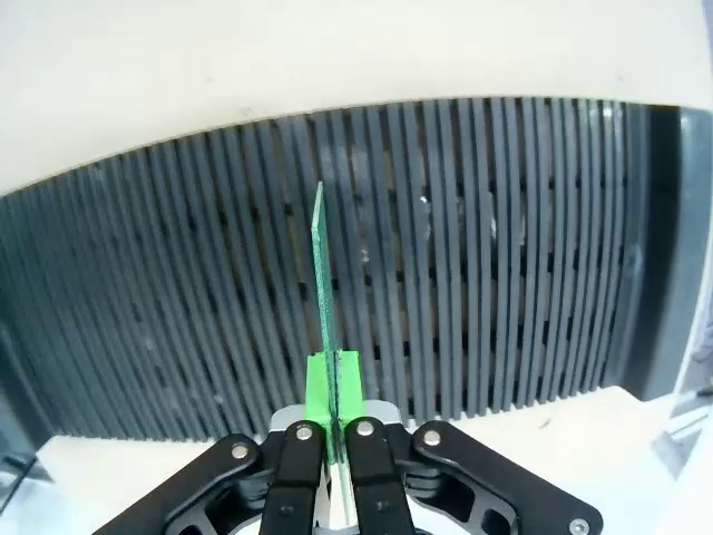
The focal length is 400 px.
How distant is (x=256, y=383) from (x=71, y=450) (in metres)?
0.217

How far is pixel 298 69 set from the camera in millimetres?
174

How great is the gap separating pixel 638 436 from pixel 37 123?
19.94 inches

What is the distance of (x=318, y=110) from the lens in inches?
6.44

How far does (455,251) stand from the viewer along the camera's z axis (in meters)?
0.188

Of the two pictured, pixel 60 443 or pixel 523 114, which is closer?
pixel 523 114

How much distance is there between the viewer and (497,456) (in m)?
0.092

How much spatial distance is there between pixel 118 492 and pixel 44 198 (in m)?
0.262

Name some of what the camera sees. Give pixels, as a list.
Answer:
- BCB [324,290]

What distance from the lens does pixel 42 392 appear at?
8.53 inches

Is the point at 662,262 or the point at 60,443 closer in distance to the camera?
the point at 662,262

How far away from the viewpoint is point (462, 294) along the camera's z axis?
7.81 inches

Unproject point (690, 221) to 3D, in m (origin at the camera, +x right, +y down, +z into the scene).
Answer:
(0.177, -0.030, 0.161)

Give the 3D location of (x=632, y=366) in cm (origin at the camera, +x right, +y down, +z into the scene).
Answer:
(17.1, 5.6, 20.7)

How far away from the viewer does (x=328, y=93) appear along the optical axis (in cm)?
17.9

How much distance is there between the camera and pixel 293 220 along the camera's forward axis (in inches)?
7.16

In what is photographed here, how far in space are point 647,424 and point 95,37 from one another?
0.485m

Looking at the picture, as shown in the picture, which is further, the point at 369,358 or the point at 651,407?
the point at 651,407
